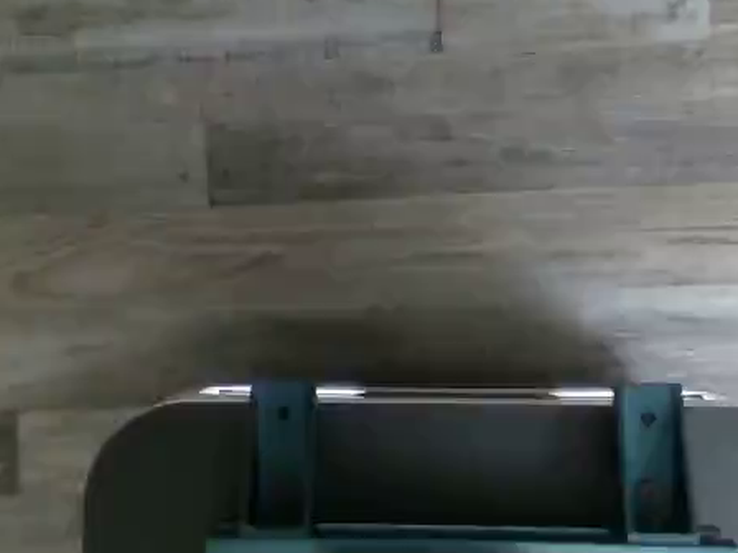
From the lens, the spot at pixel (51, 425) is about 100.6 centimetres away.
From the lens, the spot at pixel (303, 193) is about 99.1 centimetres away.
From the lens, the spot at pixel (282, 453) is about 64.2 centimetres away.
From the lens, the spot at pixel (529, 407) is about 65.4 centimetres away.
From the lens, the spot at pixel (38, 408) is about 100.6 centimetres away.
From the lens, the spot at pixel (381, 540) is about 58.5 centimetres away.
